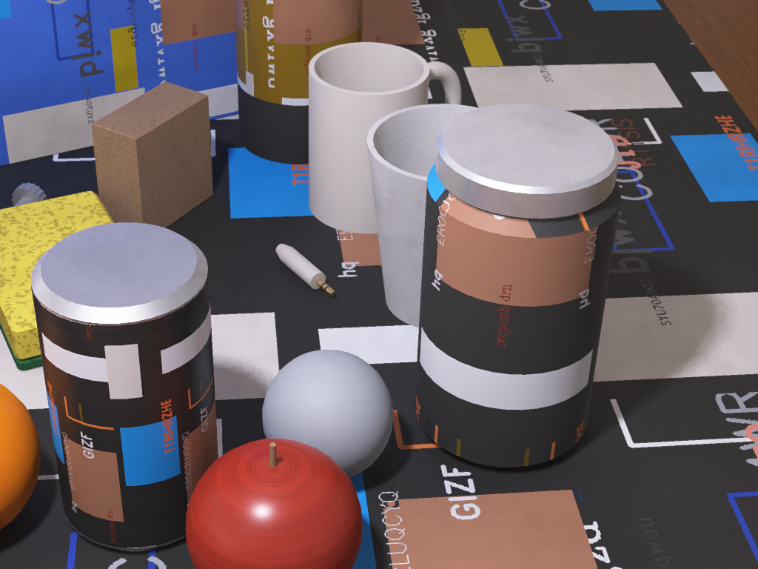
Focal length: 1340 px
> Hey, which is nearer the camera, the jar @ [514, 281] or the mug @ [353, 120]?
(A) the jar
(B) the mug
A
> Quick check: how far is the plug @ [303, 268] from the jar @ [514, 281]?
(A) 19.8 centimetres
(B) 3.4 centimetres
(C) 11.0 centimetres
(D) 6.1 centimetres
A
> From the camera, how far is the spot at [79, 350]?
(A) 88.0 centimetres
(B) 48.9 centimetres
B
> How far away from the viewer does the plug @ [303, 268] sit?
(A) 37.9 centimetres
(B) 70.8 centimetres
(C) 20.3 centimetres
B
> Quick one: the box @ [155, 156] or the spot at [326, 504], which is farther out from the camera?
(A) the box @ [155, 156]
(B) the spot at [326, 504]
A
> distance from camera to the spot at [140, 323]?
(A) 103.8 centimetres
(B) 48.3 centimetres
B
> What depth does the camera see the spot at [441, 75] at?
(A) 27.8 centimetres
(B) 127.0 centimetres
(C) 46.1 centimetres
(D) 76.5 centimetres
D
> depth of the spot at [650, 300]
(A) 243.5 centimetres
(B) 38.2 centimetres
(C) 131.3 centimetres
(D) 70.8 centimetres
D
